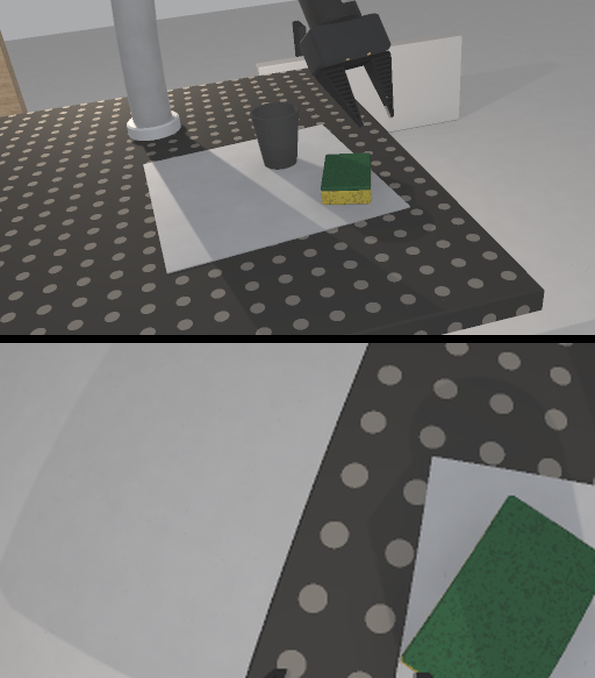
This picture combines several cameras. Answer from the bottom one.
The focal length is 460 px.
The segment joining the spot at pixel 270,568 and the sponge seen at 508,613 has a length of 27.6 inches.
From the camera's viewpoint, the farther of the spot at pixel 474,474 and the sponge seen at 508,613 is the spot at pixel 474,474.
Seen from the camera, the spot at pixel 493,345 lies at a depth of 10.4 inches.
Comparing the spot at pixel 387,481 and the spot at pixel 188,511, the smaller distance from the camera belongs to the spot at pixel 387,481.
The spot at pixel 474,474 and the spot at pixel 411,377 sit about 2.9 inches from each other.
